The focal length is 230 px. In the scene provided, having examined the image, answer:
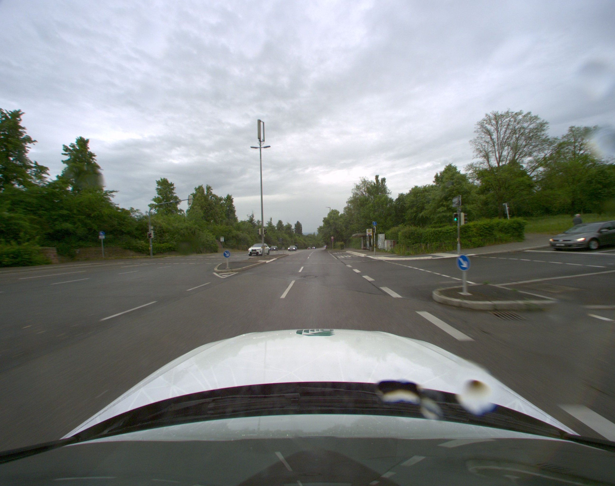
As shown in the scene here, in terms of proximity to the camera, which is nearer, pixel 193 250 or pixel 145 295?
pixel 145 295

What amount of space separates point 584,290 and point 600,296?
580 mm

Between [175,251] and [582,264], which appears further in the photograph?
[175,251]

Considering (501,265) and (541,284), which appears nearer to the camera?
(541,284)

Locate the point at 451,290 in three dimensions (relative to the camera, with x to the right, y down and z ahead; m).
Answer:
(3.87, 1.34, 6.36)

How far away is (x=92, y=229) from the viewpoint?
2366 cm

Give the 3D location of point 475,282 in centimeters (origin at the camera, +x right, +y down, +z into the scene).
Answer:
(558, 137, 784)

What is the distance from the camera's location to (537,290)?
6333 mm

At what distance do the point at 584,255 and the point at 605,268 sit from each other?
3.90 meters

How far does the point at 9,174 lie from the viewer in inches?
1038

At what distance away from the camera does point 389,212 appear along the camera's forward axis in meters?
34.4

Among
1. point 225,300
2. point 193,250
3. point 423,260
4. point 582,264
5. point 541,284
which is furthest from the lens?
point 193,250

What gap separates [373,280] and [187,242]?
1263 inches

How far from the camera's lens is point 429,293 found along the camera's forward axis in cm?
683

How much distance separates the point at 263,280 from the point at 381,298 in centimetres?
518

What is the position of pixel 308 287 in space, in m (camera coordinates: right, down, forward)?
(-0.10, 1.61, 8.09)

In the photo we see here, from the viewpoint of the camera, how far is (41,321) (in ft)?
15.6

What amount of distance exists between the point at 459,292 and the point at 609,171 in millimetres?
33448

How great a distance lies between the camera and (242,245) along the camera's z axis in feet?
170

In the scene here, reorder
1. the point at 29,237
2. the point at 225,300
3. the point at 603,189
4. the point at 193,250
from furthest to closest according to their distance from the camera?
the point at 193,250
the point at 603,189
the point at 29,237
the point at 225,300

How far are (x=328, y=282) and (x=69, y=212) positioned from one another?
2895cm

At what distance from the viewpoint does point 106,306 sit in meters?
5.75

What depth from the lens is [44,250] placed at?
58.3ft
